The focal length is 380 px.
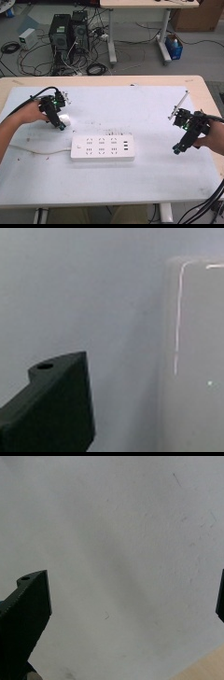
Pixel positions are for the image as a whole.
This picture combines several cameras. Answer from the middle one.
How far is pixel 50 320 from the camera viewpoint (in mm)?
120

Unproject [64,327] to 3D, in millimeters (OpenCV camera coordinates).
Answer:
(-13, -3, 119)

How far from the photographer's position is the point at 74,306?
4.62 inches

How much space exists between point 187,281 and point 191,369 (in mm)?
19

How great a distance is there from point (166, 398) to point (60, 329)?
0.045 meters

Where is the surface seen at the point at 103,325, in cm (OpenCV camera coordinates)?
(-0.2, -0.4, 11.5)

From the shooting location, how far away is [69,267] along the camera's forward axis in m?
0.118

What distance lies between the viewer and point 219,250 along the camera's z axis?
10.5 cm

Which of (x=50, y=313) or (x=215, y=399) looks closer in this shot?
(x=215, y=399)

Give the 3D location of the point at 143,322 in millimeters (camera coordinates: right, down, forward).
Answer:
(9, -5, 112)

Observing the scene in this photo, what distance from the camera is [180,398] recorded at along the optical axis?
0.276 ft

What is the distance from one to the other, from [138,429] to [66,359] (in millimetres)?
32

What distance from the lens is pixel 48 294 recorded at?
0.392 feet

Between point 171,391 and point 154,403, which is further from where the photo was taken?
point 154,403

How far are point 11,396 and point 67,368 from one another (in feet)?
0.127

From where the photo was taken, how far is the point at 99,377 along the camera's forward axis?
0.116 metres

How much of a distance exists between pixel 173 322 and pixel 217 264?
0.016 metres

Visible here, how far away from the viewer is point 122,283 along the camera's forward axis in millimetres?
113

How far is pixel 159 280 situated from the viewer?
0.361ft

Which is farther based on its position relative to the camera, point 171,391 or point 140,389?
point 140,389
